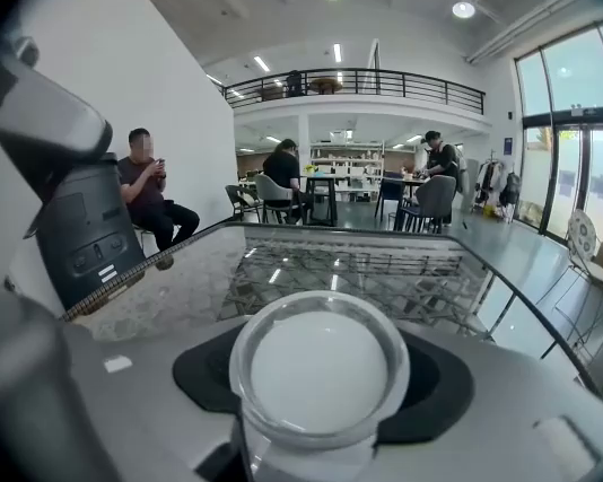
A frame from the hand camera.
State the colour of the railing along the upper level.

The railing is black.

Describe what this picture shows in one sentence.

A wide-angle view from a gripper holding or facing a round, whitish object over a glossy tabletop, with people, tables and chairs in a bright, high-ceilinged room behind it.

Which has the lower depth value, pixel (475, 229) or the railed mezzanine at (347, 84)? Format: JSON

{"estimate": "pixel (475, 229)"}

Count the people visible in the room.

There are three people visible.

